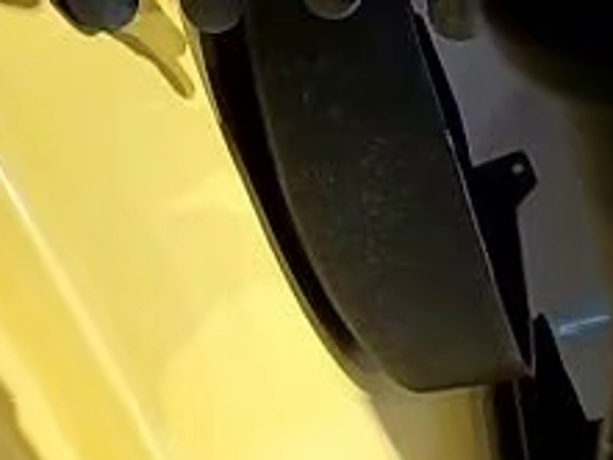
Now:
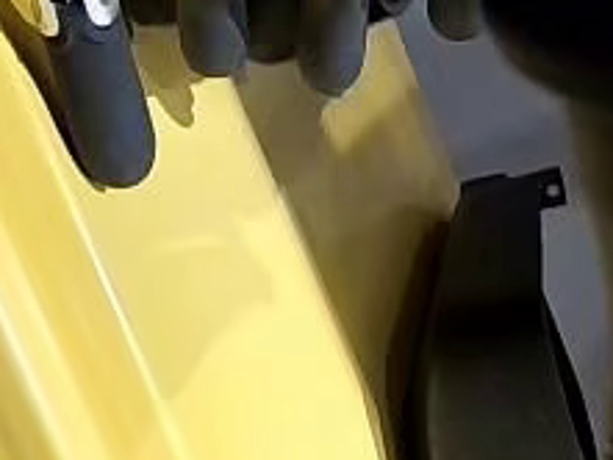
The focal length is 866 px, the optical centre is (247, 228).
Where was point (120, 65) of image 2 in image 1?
moved
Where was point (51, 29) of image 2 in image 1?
moved
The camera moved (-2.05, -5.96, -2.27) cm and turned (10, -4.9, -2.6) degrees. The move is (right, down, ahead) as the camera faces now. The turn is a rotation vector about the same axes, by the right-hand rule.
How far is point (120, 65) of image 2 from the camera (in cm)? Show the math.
Match in image 1: it moved, so can't triangulate
Depth by eye ~ 12.7 cm
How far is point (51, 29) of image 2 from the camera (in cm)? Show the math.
Match in image 1: it moved, so can't triangulate
Depth by eye ~ 12.1 cm
